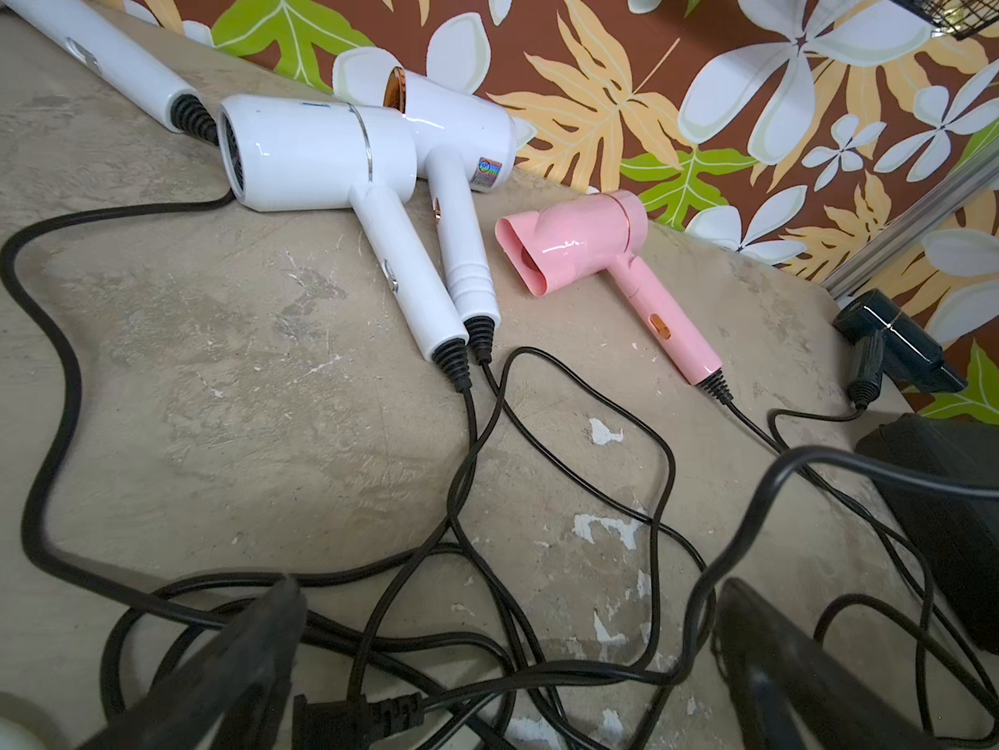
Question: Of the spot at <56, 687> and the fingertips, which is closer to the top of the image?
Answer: The fingertips are nearer the top of the image than the spot at <56, 687>.

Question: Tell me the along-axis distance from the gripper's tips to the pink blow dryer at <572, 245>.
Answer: Looks like 28.9 centimetres.

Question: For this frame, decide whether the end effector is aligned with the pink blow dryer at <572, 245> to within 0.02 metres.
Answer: nope

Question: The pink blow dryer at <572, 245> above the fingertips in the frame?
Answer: Yep.

